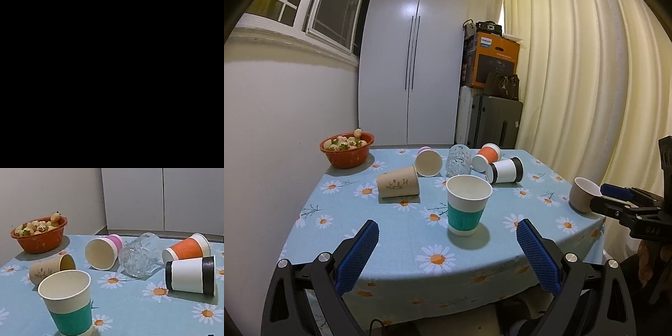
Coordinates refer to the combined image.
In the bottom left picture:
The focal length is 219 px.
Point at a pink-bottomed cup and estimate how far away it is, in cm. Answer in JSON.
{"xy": [101, 252], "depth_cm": 48.6}
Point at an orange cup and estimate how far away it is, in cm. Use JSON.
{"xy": [187, 250], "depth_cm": 44.4}
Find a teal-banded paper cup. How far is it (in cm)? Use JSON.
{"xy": [68, 308], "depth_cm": 27.6}
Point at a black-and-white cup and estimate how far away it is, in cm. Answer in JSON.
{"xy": [191, 274], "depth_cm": 36.9}
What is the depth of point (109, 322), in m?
0.352
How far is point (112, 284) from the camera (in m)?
0.450
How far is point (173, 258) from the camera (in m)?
0.437
